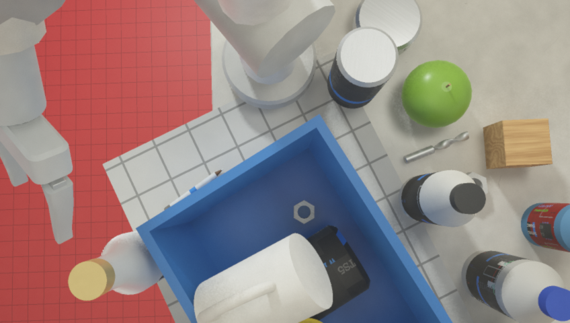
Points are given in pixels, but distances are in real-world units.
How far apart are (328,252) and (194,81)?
1.13 meters

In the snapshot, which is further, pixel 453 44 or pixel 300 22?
pixel 453 44

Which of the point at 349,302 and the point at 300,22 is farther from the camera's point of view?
the point at 349,302

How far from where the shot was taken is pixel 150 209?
0.58 metres

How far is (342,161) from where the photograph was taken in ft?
1.36

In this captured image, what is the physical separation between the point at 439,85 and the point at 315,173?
18.4cm

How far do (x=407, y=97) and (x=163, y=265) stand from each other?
0.34 meters

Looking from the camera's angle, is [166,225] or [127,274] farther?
[166,225]

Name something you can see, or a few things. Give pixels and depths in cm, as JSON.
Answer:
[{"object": "can", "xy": [391, 19], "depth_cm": 56.5}, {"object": "bottle", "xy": [441, 198], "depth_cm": 45.1}, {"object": "nut", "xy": [309, 217], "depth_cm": 56.3}]

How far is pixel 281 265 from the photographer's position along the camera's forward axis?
1.220 feet

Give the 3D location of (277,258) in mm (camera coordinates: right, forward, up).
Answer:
(-7, 379, -82)

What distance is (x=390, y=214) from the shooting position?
579 millimetres

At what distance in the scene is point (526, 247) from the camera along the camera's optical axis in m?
0.57

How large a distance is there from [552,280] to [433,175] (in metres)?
0.15

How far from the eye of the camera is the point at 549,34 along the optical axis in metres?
0.60

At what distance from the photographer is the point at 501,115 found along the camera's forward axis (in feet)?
1.93

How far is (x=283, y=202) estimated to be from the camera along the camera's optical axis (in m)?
0.58

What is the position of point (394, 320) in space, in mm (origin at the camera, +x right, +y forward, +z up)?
(139, 565, -201)
